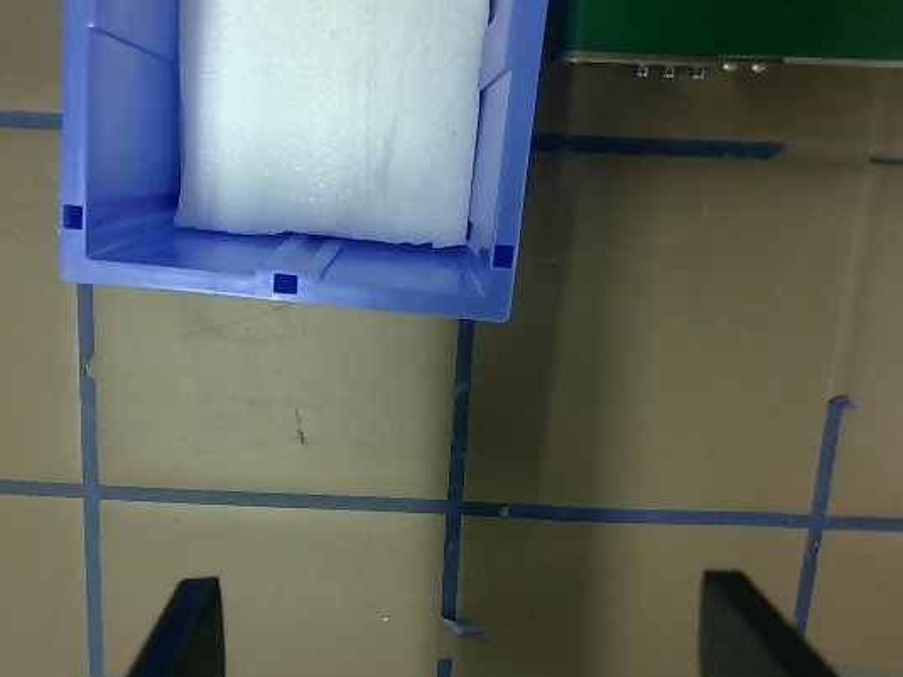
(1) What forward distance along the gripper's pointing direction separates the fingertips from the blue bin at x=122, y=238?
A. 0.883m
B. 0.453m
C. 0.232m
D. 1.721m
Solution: C. 0.232m
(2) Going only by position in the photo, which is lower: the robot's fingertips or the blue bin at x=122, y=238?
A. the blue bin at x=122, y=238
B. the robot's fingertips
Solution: B. the robot's fingertips
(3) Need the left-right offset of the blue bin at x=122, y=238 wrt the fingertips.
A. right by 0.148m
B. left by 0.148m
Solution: B. left by 0.148m
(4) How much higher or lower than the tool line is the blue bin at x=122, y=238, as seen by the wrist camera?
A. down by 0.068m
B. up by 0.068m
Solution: B. up by 0.068m
